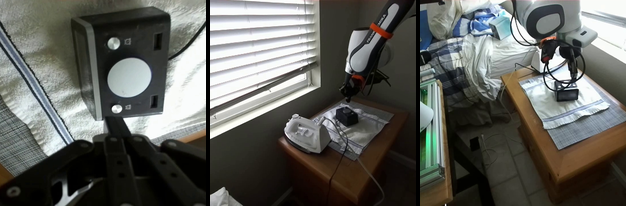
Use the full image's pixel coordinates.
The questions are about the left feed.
width across the large round silver button @ (129,77):
1.5 inches
